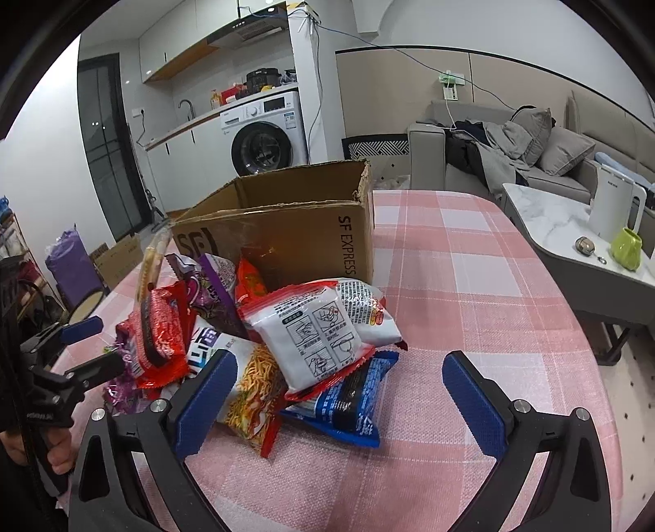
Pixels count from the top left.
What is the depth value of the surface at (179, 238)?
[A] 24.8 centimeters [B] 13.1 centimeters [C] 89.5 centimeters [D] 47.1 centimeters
[A]
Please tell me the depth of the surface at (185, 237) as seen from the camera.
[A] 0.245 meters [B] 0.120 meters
[A]
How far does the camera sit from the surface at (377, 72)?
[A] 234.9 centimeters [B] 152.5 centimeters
[B]
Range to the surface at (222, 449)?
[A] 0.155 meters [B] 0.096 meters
[A]
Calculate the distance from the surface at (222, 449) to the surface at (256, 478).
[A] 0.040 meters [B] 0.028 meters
[A]
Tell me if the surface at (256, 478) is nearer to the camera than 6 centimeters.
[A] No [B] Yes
[A]
